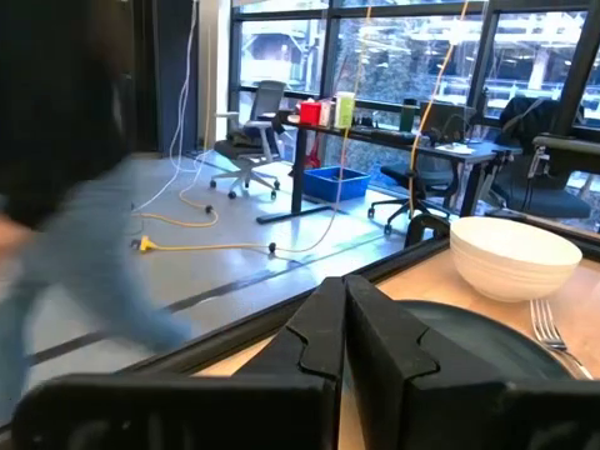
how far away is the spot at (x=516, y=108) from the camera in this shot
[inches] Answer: 108.1 inches or so.
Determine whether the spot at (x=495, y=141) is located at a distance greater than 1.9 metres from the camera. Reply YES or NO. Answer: YES
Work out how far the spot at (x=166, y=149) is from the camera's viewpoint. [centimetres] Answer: I'd say 436.3 centimetres.
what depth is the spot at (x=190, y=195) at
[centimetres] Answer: Looks like 345.9 centimetres.
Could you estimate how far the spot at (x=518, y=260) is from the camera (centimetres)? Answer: The spot at (x=518, y=260) sits about 44.1 centimetres away.
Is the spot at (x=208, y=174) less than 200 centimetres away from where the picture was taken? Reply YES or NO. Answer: NO
